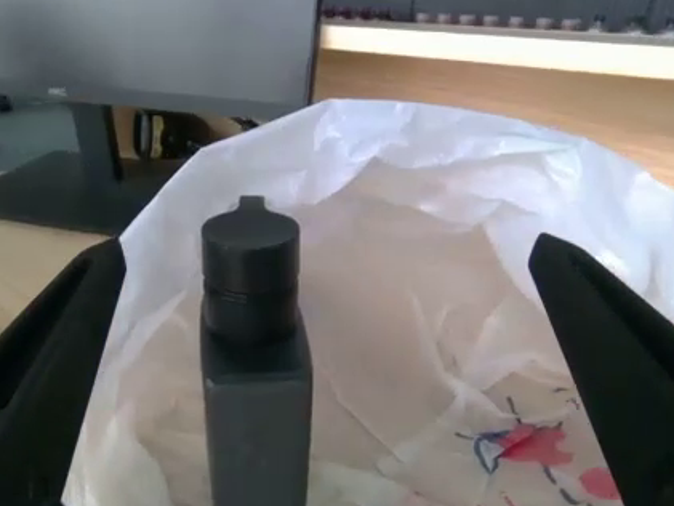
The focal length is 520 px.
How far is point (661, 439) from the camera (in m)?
0.08
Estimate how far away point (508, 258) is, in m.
0.28
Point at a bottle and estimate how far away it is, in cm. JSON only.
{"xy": [253, 341], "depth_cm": 16.5}
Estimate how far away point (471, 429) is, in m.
0.28
